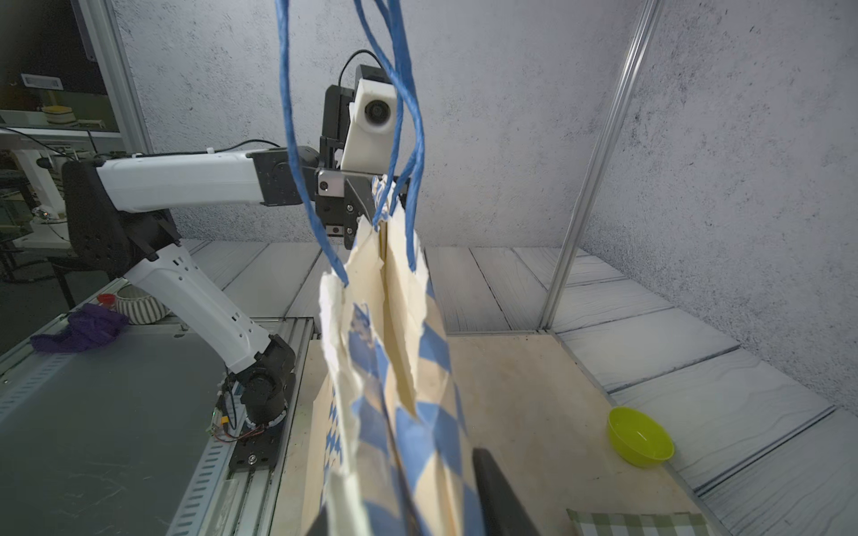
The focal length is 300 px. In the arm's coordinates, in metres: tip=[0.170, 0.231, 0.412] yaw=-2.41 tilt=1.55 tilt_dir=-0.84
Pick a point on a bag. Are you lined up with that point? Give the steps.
Bag: pixel (395, 371)
Where the gripper would land if lowered vertically: (426, 456)
Error right in the image ≈ -0.012 m
Error up in the image ≈ 0.014 m
Image right, in the arm's axes = (cos(yaw), sin(yaw)) = (cos(-2.41), sin(-2.41)) = (-0.744, -0.668)
Image up, in the arm's axes = (-sin(yaw), cos(yaw)) = (0.668, -0.744)
Move = error right × image right + error up × image up = -0.012 × (-0.744, -0.668) + 0.014 × (0.668, -0.744) = (0.018, -0.002) m
Goal = tip + move = (0.170, 0.231) + (0.018, -0.002) = (0.188, 0.229) m
Length of the move = √(0.018² + (-0.002)²) = 0.018 m
Lined up (within 0.02 m)? 0.018 < 0.02, so yes
